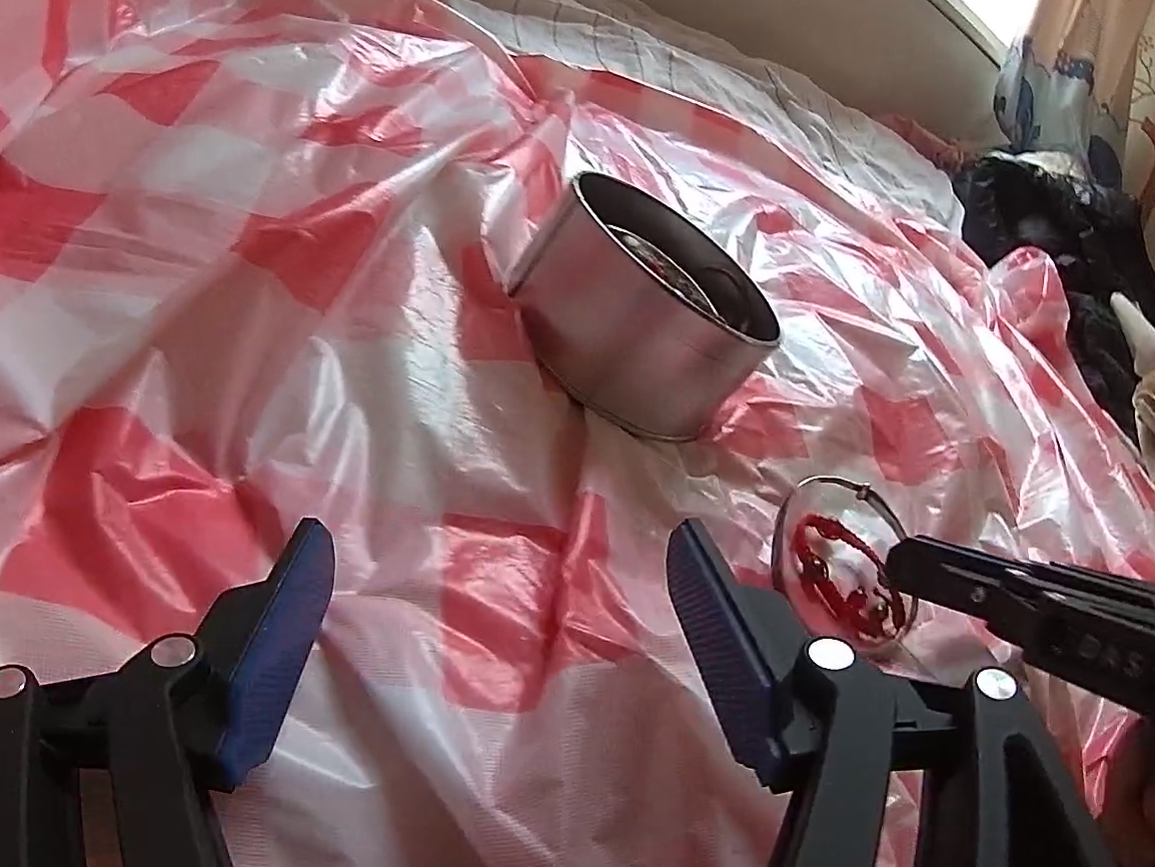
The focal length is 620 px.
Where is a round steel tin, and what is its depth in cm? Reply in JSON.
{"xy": [647, 312], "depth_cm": 18.1}
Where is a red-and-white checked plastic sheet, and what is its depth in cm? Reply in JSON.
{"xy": [101, 222], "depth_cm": 17.1}
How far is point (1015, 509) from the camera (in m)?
0.27
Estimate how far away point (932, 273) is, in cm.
54.4
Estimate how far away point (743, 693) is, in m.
0.07
